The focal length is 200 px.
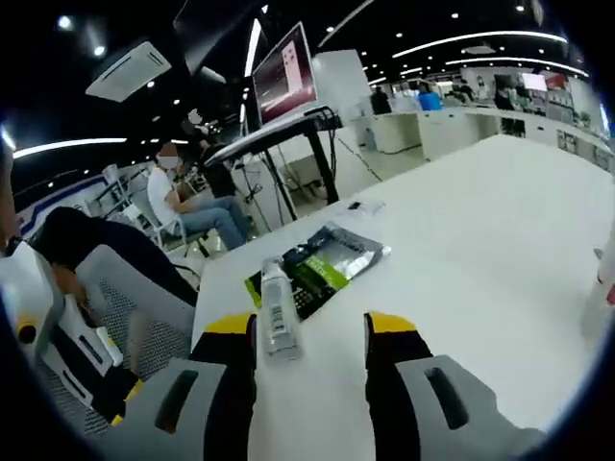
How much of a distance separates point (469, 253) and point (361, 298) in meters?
0.132

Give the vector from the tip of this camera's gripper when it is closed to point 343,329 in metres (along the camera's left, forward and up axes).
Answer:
(-0.018, 0.031, -0.034)

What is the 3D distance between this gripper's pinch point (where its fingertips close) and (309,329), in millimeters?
58

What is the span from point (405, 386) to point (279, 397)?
0.390 feet

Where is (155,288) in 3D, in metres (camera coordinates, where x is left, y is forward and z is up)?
(0.212, 0.212, -0.085)

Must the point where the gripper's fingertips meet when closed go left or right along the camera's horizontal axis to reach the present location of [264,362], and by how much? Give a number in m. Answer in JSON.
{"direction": "left", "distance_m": 0.051}

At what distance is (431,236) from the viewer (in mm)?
217

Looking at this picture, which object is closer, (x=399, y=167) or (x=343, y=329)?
(x=343, y=329)

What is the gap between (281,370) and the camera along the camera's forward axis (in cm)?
13.8

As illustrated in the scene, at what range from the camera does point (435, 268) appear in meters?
0.177

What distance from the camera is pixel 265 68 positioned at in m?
0.485

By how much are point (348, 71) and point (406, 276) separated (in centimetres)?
472.0

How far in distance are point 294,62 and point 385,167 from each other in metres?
2.701

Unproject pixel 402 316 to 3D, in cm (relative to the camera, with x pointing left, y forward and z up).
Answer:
(-7.9, 14.9, -7.7)

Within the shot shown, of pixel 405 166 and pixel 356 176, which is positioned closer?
pixel 356 176

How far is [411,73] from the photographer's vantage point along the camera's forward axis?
3.643 m

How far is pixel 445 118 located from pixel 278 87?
8.008 feet

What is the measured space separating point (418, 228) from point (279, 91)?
1.648ft

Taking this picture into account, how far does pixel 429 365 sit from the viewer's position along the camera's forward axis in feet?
0.176

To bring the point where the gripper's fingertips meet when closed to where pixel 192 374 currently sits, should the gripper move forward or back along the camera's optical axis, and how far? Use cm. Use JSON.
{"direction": "back", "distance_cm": 8.1}

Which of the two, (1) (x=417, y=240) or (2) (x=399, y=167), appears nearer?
(1) (x=417, y=240)

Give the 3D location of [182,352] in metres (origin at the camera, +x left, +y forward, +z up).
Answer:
(0.151, 0.173, -0.151)

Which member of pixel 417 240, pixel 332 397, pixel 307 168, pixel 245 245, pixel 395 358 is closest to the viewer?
pixel 395 358

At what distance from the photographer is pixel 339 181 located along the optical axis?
1.939 metres

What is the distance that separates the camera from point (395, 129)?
305.5 centimetres

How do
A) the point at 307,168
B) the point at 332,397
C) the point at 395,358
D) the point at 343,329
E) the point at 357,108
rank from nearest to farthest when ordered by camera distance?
the point at 395,358, the point at 332,397, the point at 343,329, the point at 307,168, the point at 357,108

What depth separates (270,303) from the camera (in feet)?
0.559
